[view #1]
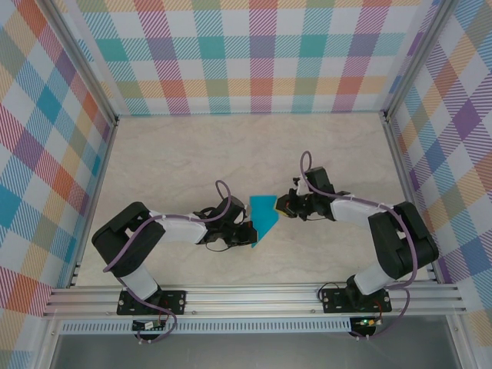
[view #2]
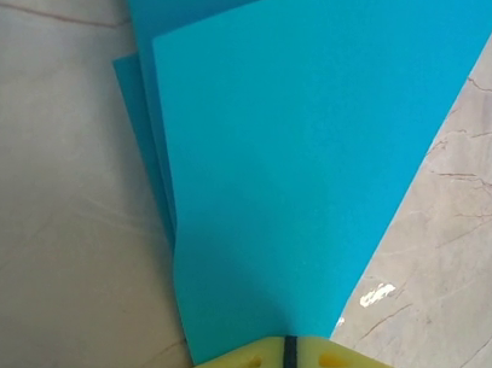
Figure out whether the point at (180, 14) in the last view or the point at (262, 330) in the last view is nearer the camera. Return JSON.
{"estimate": "point at (180, 14) in the last view"}
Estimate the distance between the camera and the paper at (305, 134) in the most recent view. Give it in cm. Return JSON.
{"estimate_cm": 8.0}
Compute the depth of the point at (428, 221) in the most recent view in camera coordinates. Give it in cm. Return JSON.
{"estimate_cm": 11.4}
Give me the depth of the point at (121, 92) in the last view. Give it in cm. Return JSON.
{"estimate_cm": 6.4}
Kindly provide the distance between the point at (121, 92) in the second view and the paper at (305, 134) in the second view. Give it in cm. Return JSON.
{"estimate_cm": 3.1}
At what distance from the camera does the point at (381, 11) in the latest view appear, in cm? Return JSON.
{"estimate_cm": 8.4}
